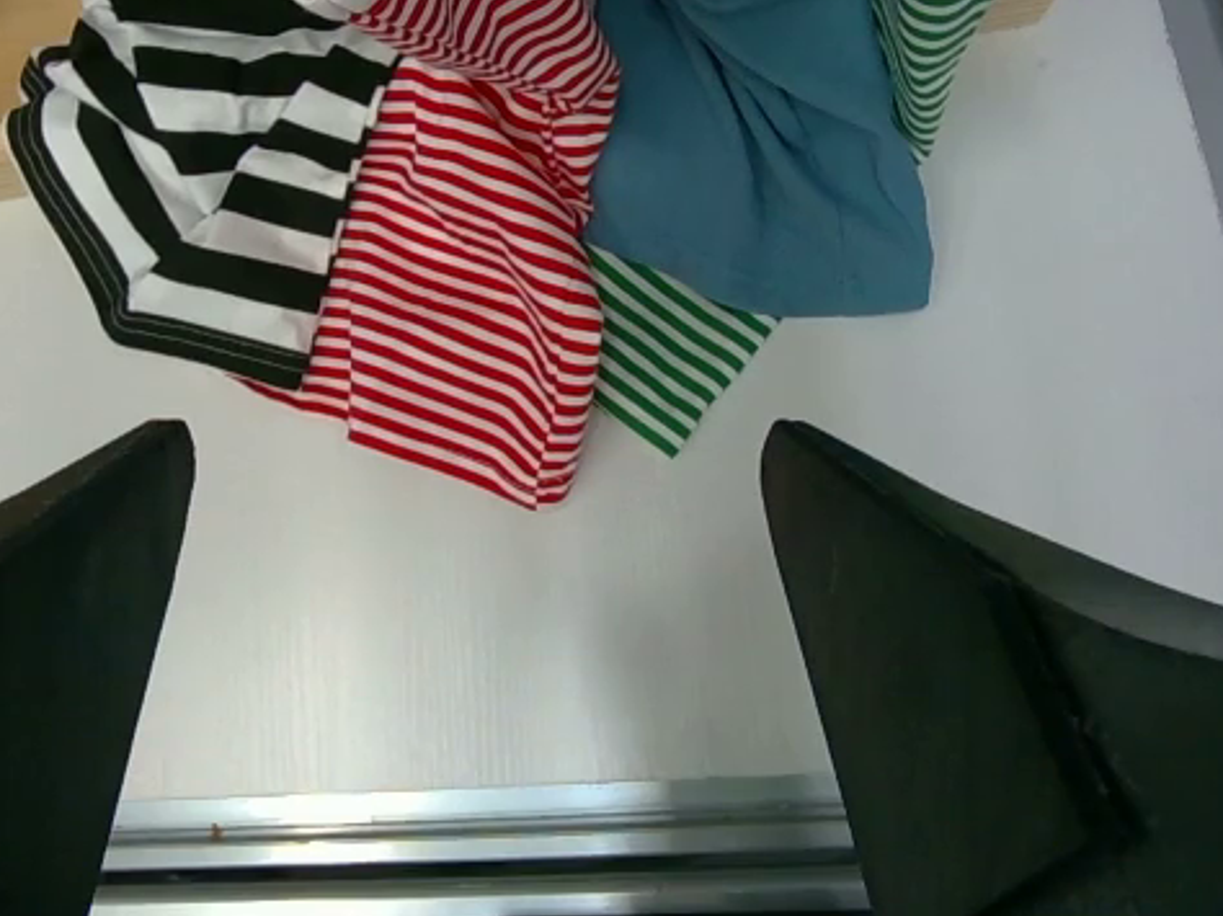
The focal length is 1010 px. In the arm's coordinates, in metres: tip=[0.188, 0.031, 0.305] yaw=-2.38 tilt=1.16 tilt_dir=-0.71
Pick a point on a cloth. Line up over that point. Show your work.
Cloth: at (759, 169)
Spot straight below the gripper: (633, 551)
Gap right in the image ≈ 0.062 m
Gap up in the image ≈ 0.151 m
Image right, in the arm's axes = (cos(yaw), sin(yaw)) = (cos(-2.38), sin(-2.38)) = (-0.724, -0.690)
Image up, in the arm's axes = (-sin(yaw), cos(yaw)) = (0.690, -0.724)
Move = gap right × image right + gap up × image up = 0.062 × (-0.724, -0.690) + 0.151 × (0.690, -0.724) = (0.059, -0.152) m
Goal = tip + move = (0.188, 0.031) + (0.059, -0.152) = (0.247, -0.121) m
Length of the move = √(0.059² + (-0.152)²) = 0.163 m
Lined up before the move (within 0.02 m)? 0.163 ≥ 0.02, so no
